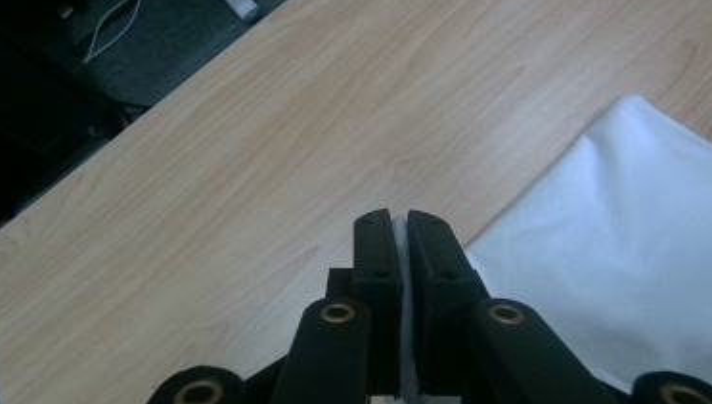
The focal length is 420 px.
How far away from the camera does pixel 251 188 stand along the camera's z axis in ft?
0.950

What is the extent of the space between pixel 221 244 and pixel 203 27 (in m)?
1.389

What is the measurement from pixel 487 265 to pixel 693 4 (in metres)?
0.208

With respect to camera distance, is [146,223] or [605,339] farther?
[146,223]

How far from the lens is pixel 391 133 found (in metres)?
0.277

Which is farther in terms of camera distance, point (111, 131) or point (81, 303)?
point (111, 131)

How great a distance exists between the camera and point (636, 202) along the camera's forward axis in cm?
21.9

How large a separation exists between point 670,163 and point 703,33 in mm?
92

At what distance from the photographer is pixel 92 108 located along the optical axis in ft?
4.191

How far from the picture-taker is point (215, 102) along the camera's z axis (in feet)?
1.083

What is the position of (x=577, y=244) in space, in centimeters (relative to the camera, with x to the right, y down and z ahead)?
(11.7, 2.2, 21.9)

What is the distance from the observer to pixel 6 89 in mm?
1059

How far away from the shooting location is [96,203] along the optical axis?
12.71 inches

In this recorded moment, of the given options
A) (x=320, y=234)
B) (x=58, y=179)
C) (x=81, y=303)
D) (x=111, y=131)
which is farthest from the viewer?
(x=111, y=131)

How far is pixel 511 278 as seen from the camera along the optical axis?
220 millimetres

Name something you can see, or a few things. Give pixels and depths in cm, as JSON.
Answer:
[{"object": "white cloth", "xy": [642, 240], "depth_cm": 21.1}]

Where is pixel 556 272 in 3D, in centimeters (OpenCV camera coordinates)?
(10.5, 3.7, 21.6)
